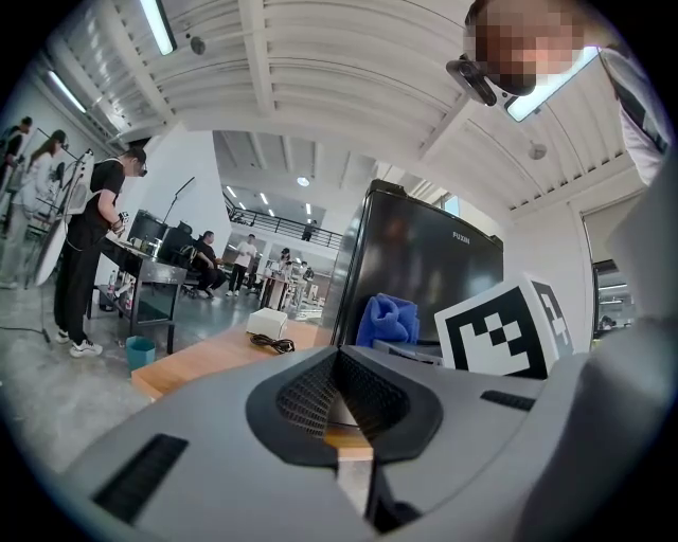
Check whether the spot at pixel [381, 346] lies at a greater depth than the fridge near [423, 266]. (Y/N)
N

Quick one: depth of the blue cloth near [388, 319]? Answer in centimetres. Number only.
17.6

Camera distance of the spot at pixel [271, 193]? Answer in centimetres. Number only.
614.7

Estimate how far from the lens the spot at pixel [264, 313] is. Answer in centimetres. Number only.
70.9

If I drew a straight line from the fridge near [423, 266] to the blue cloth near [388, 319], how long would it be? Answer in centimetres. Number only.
15.4

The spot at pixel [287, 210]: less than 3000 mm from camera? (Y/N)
N

